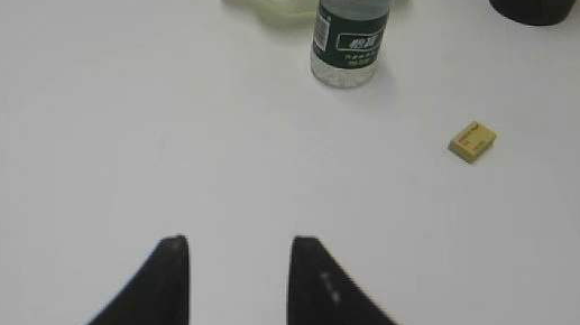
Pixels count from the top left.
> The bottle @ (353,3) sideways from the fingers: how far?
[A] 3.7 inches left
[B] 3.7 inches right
B
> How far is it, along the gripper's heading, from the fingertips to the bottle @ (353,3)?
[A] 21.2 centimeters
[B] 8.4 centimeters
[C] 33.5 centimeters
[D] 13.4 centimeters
C
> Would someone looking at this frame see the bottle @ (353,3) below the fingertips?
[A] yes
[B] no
B
